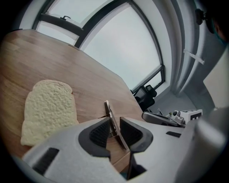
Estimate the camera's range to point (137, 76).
approx. 50.8 in

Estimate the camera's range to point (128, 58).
approx. 35.3 in

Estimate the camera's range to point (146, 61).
approx. 40.7 in

